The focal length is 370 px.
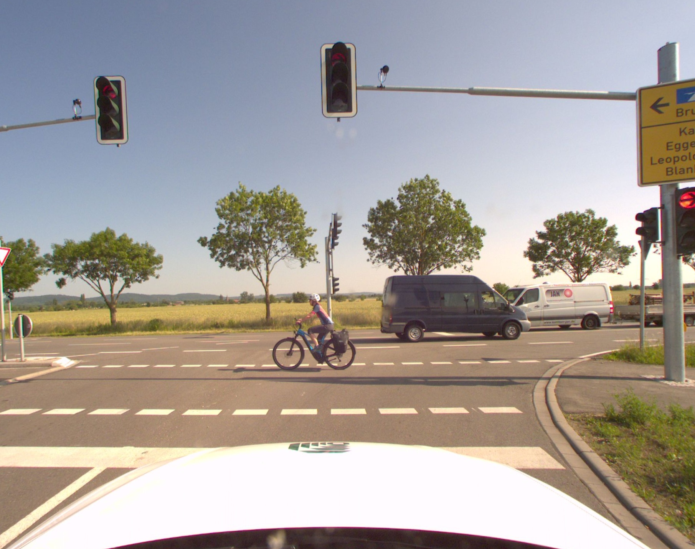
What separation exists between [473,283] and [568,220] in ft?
86.8

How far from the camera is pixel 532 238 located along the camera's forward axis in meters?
37.2

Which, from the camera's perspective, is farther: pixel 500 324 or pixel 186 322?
pixel 186 322

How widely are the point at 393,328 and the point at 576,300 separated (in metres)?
10.1

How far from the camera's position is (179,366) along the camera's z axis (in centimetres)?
875

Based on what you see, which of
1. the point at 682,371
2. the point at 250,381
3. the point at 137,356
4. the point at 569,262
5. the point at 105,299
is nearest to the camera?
the point at 250,381

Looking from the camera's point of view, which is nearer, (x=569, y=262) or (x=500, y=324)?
(x=500, y=324)

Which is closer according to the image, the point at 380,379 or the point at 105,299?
the point at 380,379

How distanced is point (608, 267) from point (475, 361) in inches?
1227

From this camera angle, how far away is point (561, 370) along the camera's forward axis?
26.3 ft

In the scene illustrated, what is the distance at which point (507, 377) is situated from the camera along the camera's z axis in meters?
7.36

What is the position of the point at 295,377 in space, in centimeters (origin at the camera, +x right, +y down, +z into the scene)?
(-109, 213, 757)

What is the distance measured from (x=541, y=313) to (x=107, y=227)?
33.8 metres

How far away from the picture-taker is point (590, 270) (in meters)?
35.4

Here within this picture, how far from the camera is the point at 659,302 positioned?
65.0 ft

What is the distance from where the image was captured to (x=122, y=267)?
103ft

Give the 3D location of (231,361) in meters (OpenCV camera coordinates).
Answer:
(-3.14, 2.32, 9.64)

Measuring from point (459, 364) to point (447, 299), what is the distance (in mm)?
7925

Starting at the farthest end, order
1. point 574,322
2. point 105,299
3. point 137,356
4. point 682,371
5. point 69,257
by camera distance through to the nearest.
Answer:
1. point 105,299
2. point 69,257
3. point 574,322
4. point 137,356
5. point 682,371

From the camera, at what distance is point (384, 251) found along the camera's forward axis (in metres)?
32.6

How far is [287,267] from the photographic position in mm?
32128

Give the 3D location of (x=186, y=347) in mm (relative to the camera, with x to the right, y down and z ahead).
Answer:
(-6283, 2777, 13820)

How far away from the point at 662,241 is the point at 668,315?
2488cm
